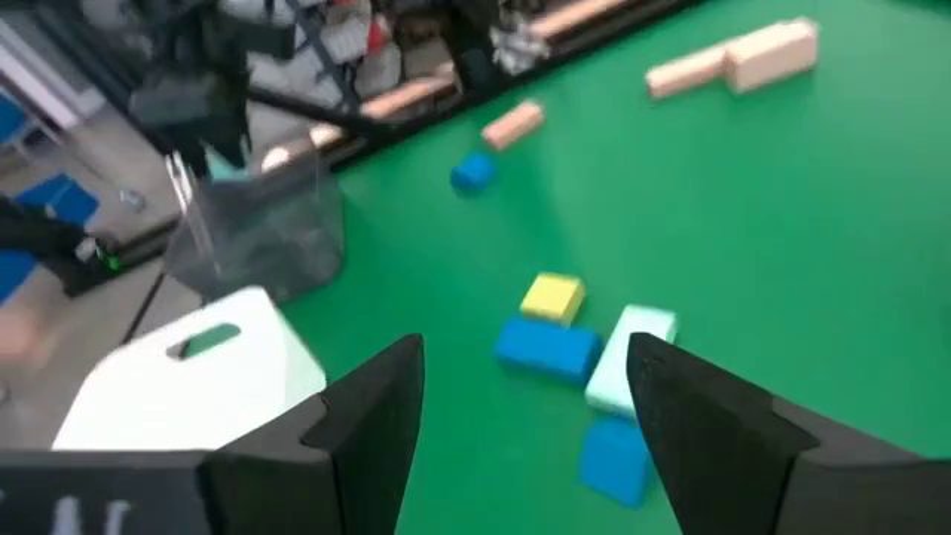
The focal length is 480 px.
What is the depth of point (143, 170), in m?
3.378
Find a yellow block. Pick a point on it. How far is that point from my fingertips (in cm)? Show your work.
Where the fingertips would meet: at (524, 351), depth ~ 10.9 cm
Yellow block: at (553, 297), depth ~ 30.5 cm
Forward = object depth - fingertip depth = 30.5 - 10.9 = 19.6 cm
Right of the fingertips ~ 3.7 cm
Down from the fingertips ~ 0.0 cm
Distance = sqrt(forward**2 + right**2 + down**2) = sqrt(19.6**2 + 3.7**2 + 0.0**2) = 19.9 cm
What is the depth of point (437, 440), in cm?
28.4
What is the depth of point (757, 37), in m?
0.396
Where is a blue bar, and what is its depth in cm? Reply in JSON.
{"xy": [549, 347], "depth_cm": 28.3}
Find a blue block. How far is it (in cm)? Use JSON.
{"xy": [612, 456], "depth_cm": 23.0}
